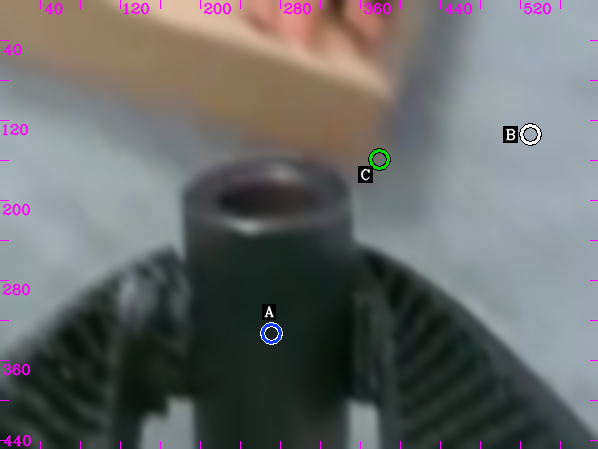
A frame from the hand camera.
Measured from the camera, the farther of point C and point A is point C.
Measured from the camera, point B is 33.0 cm away.
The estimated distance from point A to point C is 21.2 cm.
